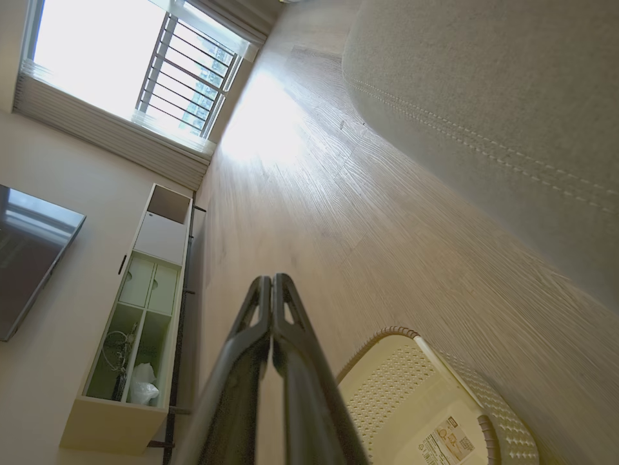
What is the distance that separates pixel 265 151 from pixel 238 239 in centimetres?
52.9

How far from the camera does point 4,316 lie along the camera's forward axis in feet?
4.338

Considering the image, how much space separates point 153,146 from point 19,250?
1.837 metres

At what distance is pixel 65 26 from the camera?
268.3 centimetres

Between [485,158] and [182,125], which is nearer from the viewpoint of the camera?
[485,158]

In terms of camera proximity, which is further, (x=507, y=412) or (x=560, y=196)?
(x=507, y=412)

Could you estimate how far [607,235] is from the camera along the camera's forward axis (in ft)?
0.520

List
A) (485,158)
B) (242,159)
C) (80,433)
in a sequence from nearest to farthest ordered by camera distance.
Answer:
(485,158), (80,433), (242,159)

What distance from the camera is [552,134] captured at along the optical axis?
0.560ft

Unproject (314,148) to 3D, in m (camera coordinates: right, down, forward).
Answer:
(0.019, -0.326, 1.245)

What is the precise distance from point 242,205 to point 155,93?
7.358 ft

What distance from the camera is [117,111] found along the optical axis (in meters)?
2.961

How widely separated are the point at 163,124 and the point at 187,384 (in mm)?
2729

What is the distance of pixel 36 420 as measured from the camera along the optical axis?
1.175m

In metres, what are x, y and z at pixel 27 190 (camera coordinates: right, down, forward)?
(-2.077, -0.313, 2.077)

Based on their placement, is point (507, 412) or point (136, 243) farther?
point (136, 243)

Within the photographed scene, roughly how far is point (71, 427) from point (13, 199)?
161.4cm

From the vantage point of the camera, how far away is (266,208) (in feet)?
4.842

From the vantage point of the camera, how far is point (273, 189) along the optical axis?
58.38 inches

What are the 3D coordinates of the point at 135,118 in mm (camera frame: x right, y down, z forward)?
(-1782, -1171, 3049)

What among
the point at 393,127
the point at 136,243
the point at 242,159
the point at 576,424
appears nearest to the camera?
the point at 393,127

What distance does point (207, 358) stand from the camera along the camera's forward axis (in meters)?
1.474

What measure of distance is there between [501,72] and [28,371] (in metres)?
1.912
